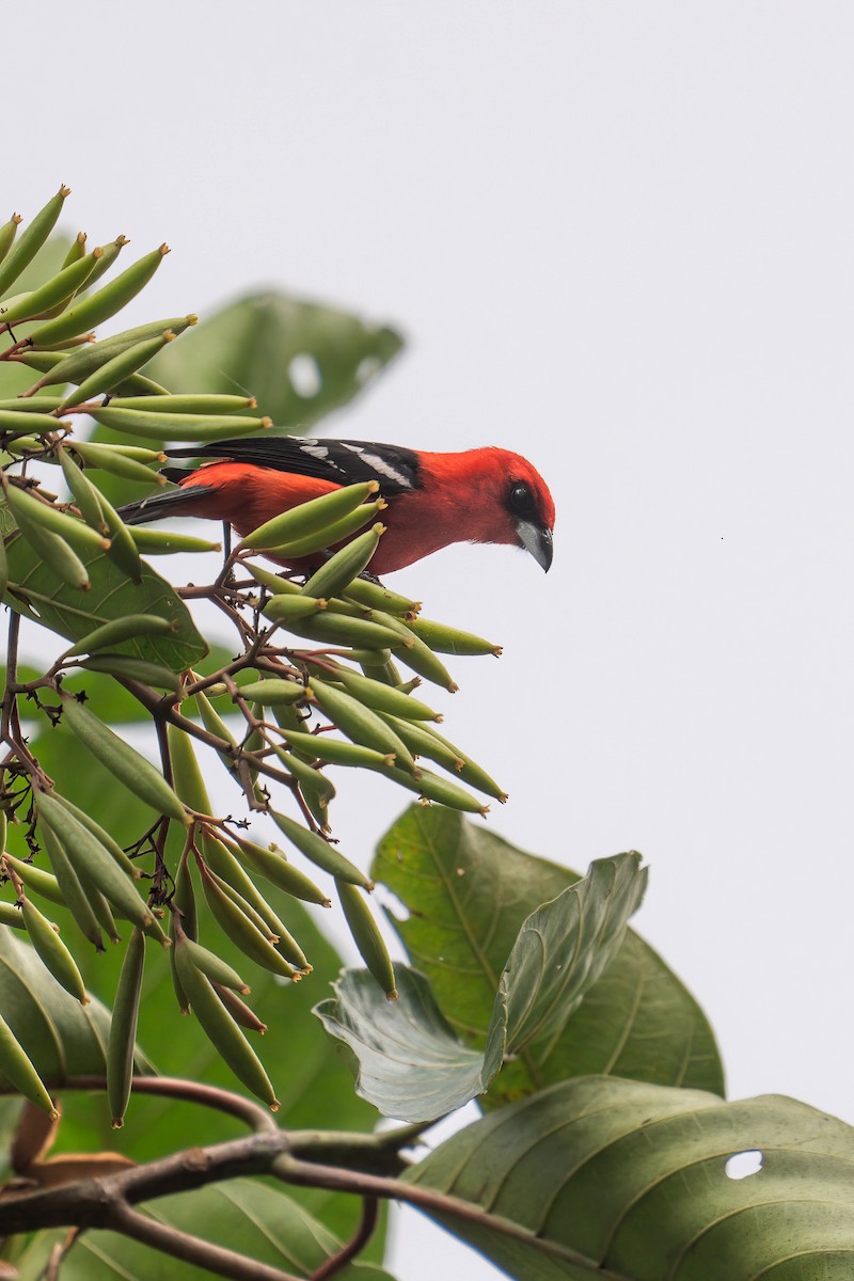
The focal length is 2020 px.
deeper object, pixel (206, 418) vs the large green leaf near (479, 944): large green leaf near (479, 944)
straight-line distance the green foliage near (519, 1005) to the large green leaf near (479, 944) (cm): 12.7
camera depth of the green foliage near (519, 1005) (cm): 57.5
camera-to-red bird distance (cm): 64.3
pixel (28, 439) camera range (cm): 44.7
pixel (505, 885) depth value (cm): 69.7
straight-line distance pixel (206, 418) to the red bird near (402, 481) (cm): 19.1
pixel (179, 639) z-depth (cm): 45.5
